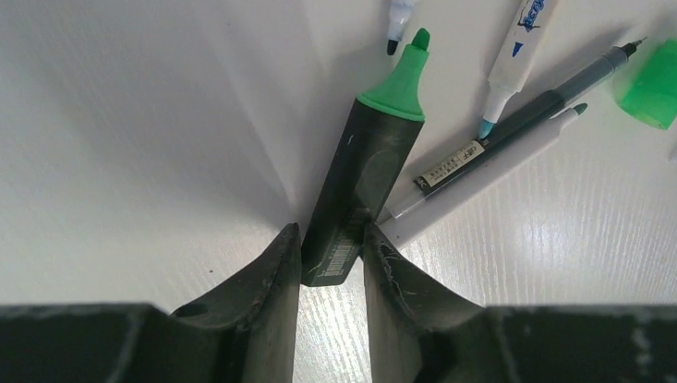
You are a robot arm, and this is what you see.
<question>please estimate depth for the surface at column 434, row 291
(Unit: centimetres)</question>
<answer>8.4 cm.</answer>
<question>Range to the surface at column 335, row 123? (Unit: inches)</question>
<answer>5.4 in.</answer>
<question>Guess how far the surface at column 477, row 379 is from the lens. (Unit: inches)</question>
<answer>1.5 in.</answer>
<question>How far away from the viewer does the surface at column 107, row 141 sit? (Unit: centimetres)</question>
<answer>11.8 cm.</answer>
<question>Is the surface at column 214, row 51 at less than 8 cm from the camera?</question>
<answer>Nope.</answer>
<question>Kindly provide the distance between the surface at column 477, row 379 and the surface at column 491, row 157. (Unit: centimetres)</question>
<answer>13.1 cm.</answer>
